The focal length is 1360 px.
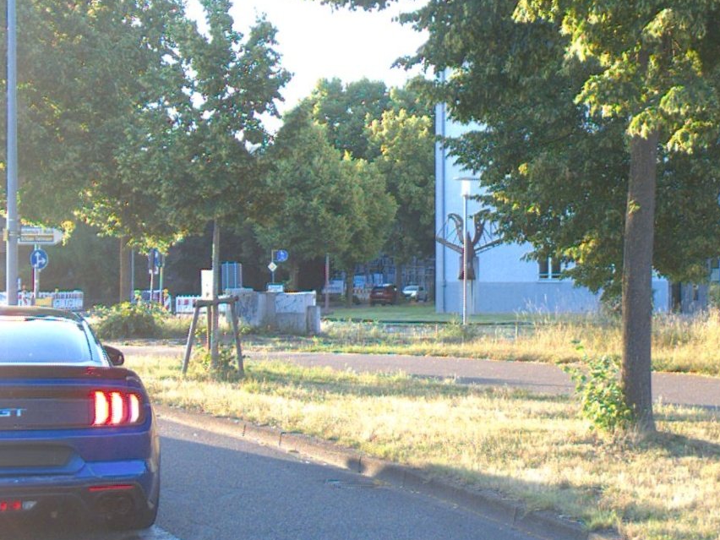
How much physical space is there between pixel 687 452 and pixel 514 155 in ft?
48.9

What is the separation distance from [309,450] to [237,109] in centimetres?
876

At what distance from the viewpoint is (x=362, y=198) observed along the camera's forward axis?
79.3m

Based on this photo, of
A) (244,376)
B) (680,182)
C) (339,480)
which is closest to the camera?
(339,480)

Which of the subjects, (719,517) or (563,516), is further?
(563,516)

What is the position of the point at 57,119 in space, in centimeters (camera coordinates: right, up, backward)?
(-666, 317, -3045)

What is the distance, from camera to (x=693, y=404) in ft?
49.8

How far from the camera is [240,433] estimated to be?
13.8 m

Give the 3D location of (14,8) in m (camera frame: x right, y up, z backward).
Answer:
(-6.01, 4.35, -24.12)

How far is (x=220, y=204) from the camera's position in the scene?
2049 centimetres

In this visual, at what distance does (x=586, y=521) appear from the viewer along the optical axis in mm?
8243

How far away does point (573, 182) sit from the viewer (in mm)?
24967

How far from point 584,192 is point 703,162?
3.01m

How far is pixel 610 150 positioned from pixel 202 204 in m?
7.93

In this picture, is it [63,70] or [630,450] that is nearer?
[630,450]

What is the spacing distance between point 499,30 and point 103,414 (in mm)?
6849

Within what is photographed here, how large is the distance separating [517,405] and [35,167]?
14.5 metres

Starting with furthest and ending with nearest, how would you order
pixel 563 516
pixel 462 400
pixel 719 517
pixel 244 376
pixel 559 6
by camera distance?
pixel 244 376
pixel 462 400
pixel 559 6
pixel 563 516
pixel 719 517

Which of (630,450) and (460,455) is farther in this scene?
(630,450)

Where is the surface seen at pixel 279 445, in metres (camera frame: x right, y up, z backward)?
(-0.75, -1.57, -12.84)

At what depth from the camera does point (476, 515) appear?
8873 mm

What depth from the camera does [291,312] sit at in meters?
40.2

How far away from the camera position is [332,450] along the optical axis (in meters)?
12.6
